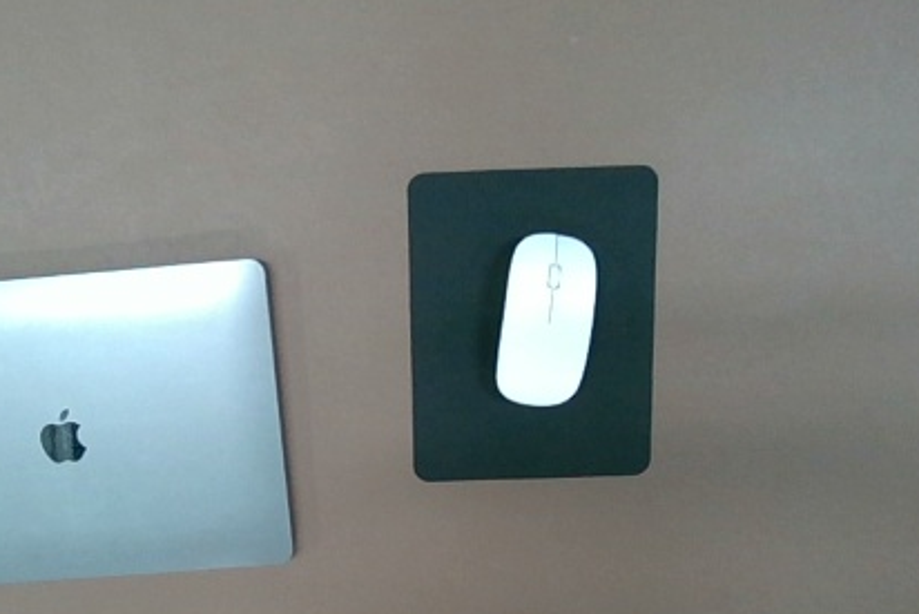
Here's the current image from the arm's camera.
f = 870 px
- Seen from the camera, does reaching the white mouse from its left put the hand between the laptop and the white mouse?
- yes
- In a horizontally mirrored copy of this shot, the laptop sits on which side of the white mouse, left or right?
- right
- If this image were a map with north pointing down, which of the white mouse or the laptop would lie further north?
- the laptop
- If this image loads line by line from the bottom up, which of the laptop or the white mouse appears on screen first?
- the laptop
